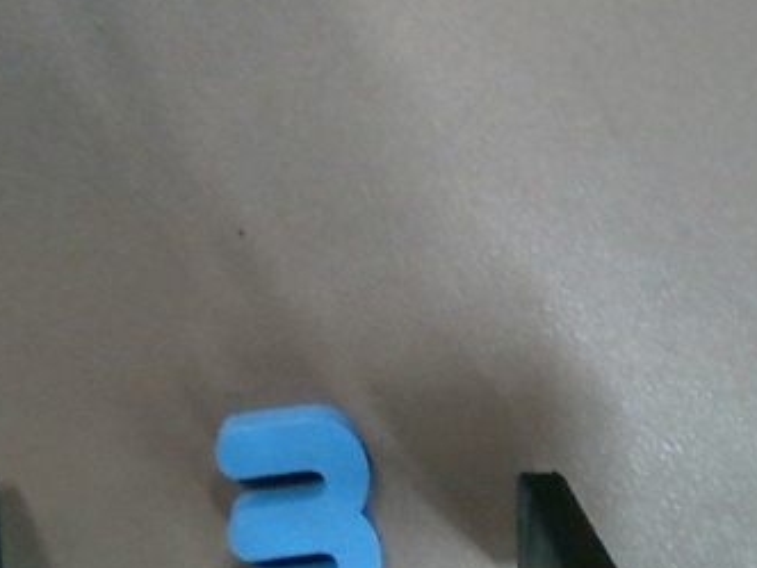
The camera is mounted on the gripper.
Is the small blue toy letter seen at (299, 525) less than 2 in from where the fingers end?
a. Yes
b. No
a.
